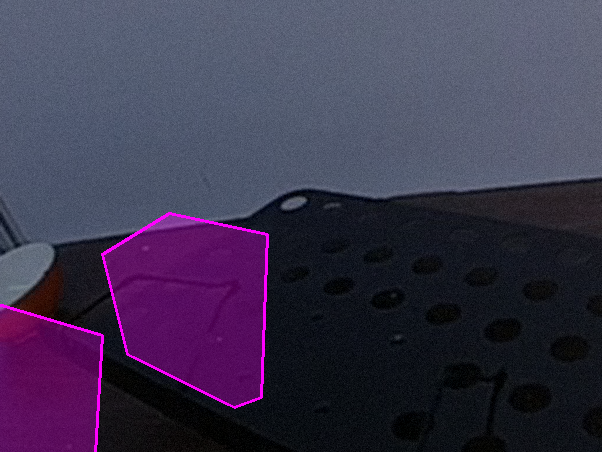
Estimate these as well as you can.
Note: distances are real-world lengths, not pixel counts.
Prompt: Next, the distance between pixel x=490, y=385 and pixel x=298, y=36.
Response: 0.353 metres.

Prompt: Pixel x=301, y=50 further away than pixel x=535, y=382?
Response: Yes.

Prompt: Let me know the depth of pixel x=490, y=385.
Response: 0.420 metres.

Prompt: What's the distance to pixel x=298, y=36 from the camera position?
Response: 0.651 metres.

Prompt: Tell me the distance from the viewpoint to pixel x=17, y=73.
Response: 0.789 metres.

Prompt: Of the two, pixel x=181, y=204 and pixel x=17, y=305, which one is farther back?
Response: Pixel x=181, y=204.

